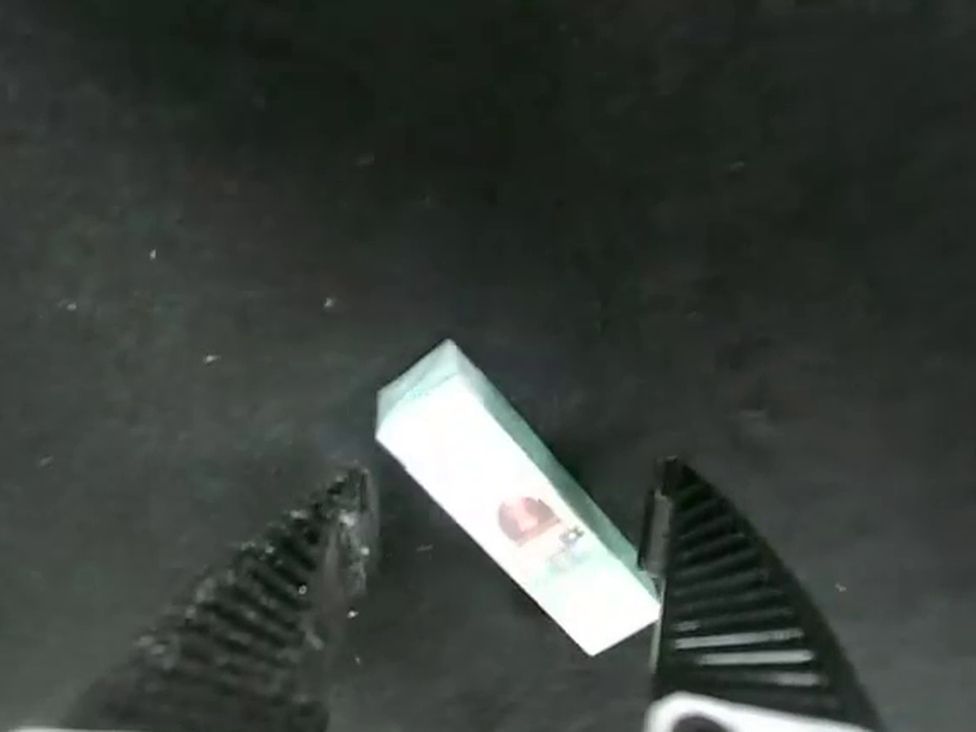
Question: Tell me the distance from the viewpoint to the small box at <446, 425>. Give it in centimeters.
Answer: 12.5

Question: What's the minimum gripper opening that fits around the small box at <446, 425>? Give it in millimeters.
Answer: 19

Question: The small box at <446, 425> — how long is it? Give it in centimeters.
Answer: 6.5

